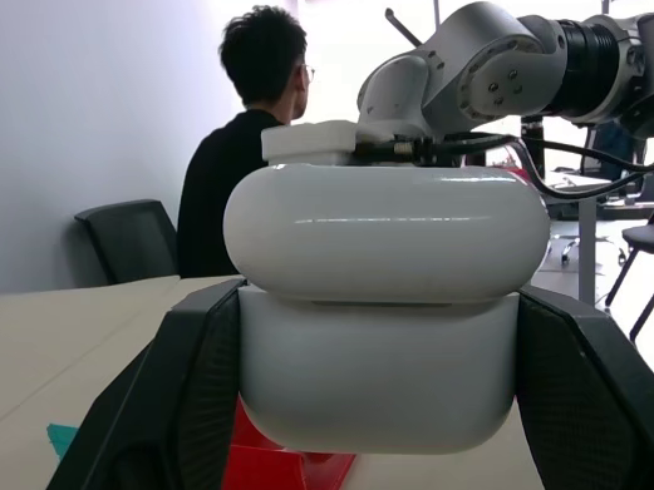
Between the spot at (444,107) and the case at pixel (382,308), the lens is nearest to the case at pixel (382,308).
